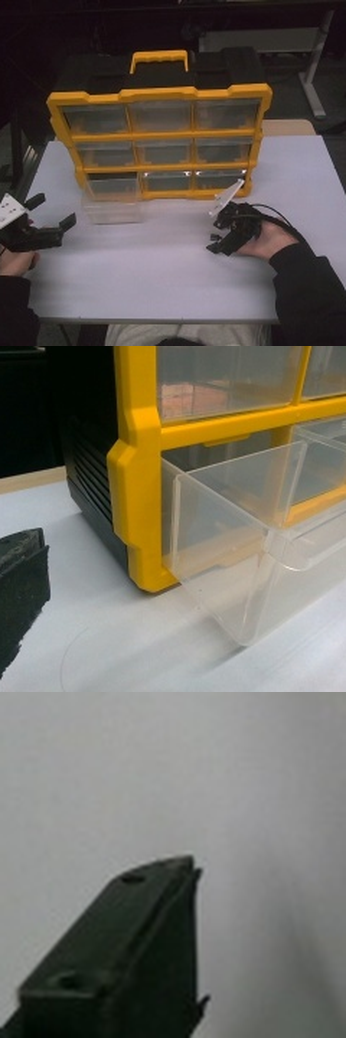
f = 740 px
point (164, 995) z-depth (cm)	7.9
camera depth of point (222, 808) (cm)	12.8
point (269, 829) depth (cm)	12.5
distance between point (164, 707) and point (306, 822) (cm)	3.4
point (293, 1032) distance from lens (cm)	11.7
